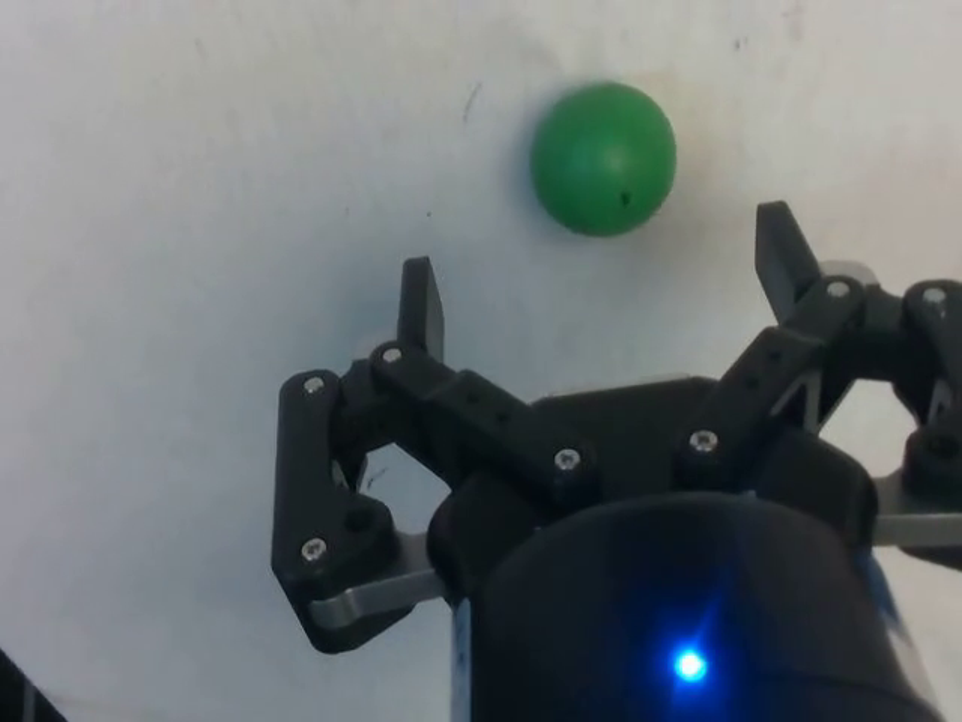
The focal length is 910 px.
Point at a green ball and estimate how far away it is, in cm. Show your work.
Pixel: (603, 151)
Edge pixels: (603, 84), (603, 235)
Apparent size = 235 - 84 = 151 px
Physical size: about 4.3 cm
Distance from the camera = focal length * physical size / apparent size = 910 * 4.3 / 151 = 25.9 cm
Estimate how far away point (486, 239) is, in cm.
31.8
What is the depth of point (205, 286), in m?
0.334
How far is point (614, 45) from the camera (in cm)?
27.5
